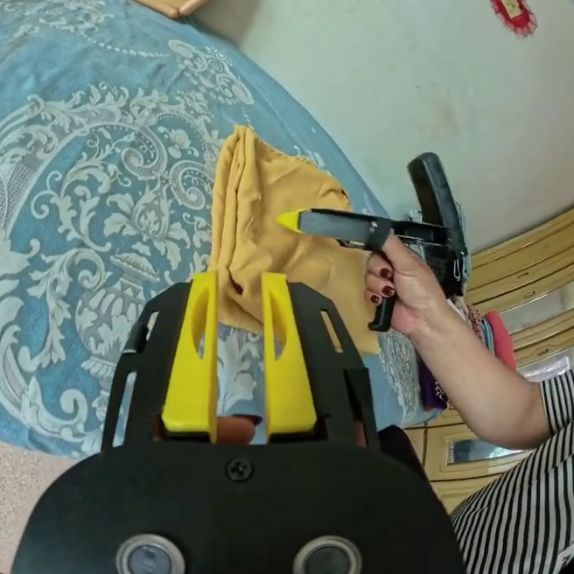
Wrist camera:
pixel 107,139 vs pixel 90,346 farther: pixel 107,139
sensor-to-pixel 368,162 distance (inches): 40.9
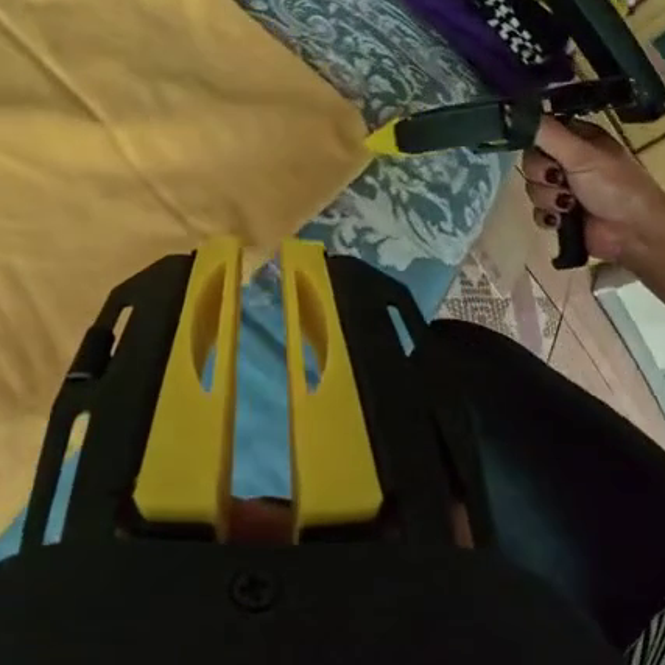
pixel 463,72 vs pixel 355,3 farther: pixel 463,72
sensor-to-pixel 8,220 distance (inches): 8.1
